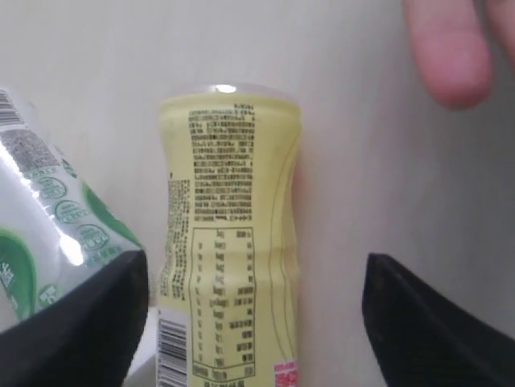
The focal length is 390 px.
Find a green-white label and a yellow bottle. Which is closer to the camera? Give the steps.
Green-white label: at (48, 218), depth ~ 18.3 cm
Yellow bottle: at (234, 226), depth ~ 15.4 cm
Compare the depths: 15.4 < 18.3
Answer: yellow bottle
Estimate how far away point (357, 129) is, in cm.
19.7
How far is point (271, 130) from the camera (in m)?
0.161
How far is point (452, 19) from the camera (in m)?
0.099
